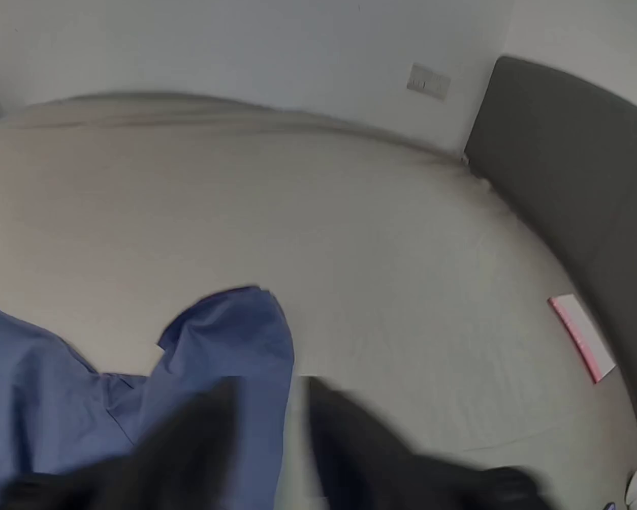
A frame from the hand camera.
Taking depth into account, what's the distance between the spot at pixel (516, 313) and the spot at pixel (346, 238)? A rough figure will do.
=> About 33 cm
Depth to the spot at pixel (435, 155), please. A rough figure will do.
=> About 100 cm
What's the range from the camera to the spot at pixel (516, 313)? A rough figure will do.
=> About 43 cm
Please determine whether the spot at pixel (425, 297) is closer to the camera than the spot at pixel (470, 129). Yes or no?
=> Yes
